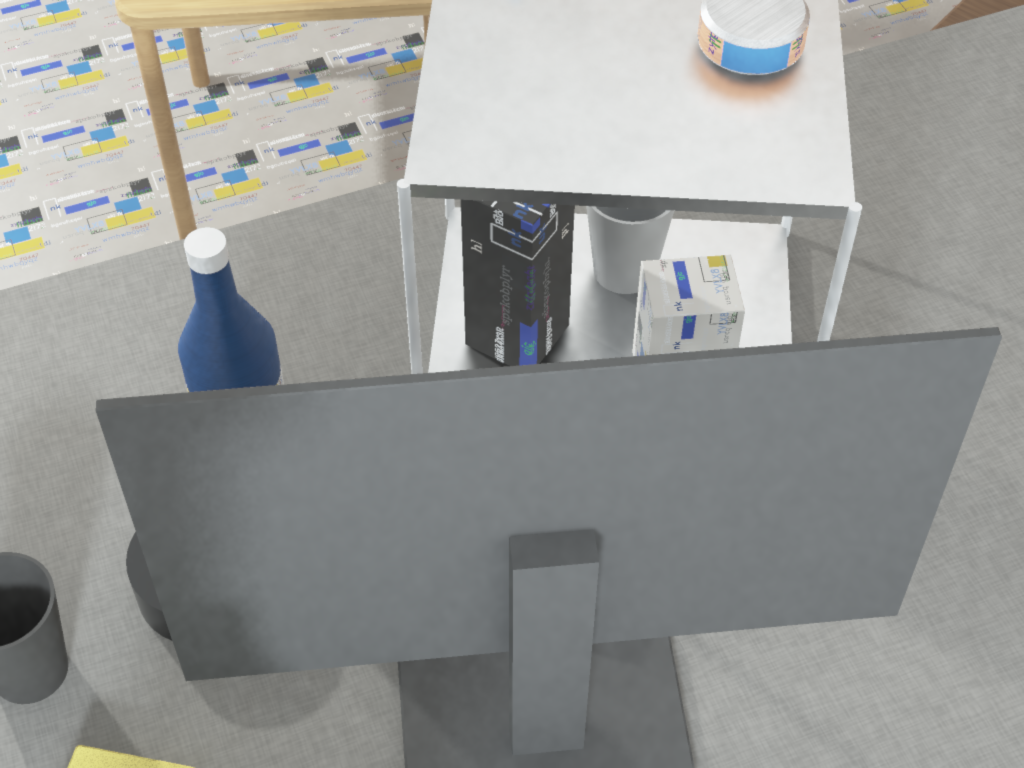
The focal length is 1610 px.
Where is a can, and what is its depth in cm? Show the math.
Position in the image: (753, 34)
Edge pixels: (698, 37), (805, 37)
Span in the image = 805 − 698 = 107 px
True span ≈ 8.2 cm
Depth = focal length × true span / span in the image = 1610 × 8.2 / 107 = 123.4 cm
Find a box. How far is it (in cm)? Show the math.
Position in the image: (516, 277)
Edge pixels: (463, 281), (570, 286)
Span in the image = √((570 − 463)² + (286 − 281)²) = 107 px
True span ≈ 9.9 cm
Depth = focal length × true span / span in the image = 1610 × 9.9 / 107 = 149.0 cm
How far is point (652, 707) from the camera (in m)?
1.26
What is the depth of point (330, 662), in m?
1.14
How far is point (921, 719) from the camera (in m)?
1.26
